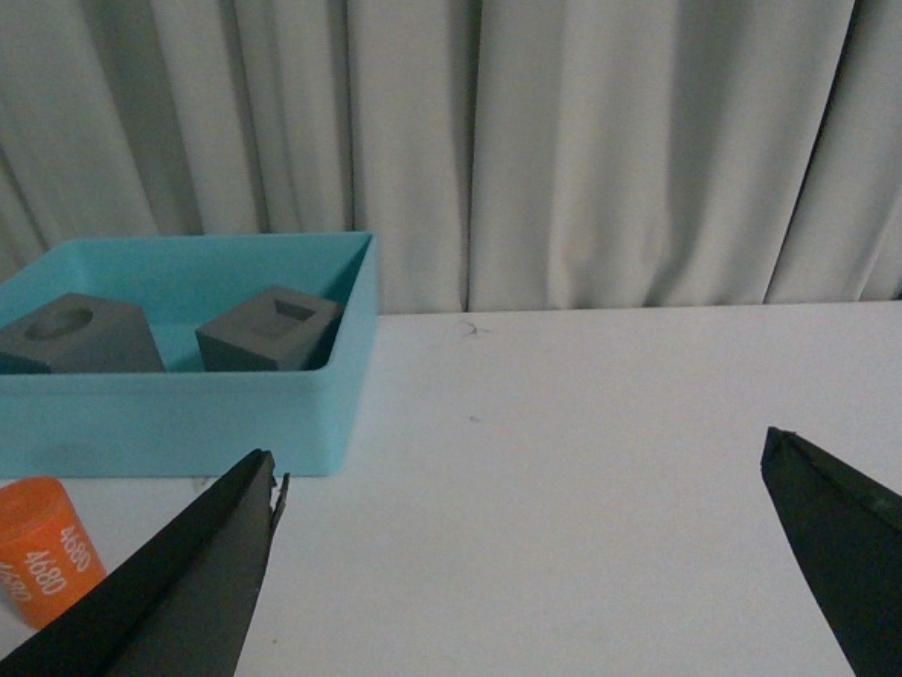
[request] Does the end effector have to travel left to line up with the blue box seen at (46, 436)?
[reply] Yes.
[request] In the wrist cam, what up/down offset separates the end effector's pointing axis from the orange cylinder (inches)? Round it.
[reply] Down 7 inches.
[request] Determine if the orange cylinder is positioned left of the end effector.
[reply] Yes.
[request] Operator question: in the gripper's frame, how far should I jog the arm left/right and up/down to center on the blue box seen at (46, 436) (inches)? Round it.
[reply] Left 12 inches; down 9 inches.
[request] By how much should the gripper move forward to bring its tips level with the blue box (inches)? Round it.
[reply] 10 inches.
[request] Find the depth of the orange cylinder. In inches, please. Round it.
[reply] 12 inches.
